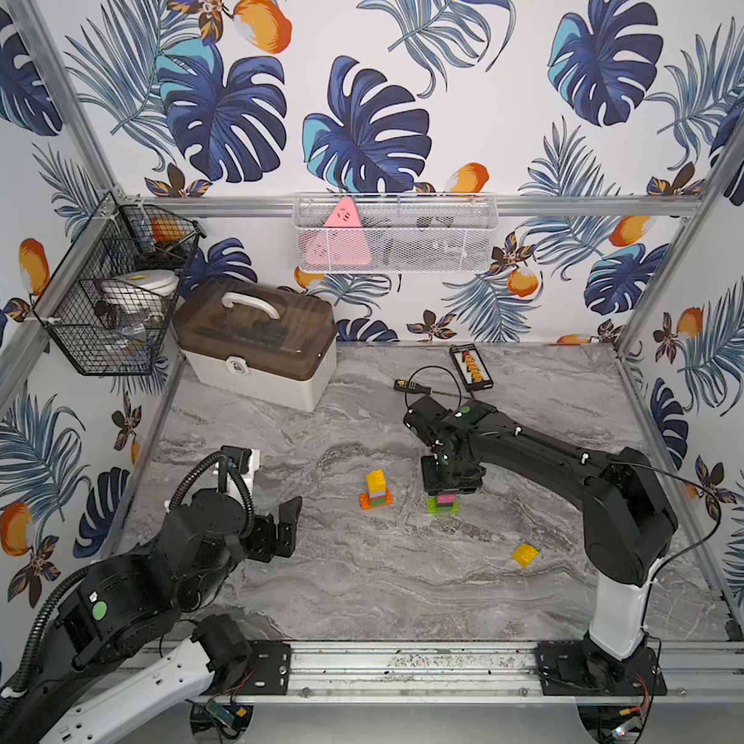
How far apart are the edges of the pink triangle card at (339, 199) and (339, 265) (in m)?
0.126
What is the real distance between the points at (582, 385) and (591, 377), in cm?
3.9
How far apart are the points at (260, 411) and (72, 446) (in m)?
0.380
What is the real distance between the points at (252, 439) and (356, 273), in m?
0.461
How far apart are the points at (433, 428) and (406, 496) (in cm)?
28.6
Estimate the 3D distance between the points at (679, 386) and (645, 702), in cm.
65.2
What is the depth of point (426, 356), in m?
1.215
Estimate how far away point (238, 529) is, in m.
0.460
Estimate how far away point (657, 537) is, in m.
0.514
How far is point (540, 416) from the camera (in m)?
1.092
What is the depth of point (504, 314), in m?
1.202
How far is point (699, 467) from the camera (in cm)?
97.8
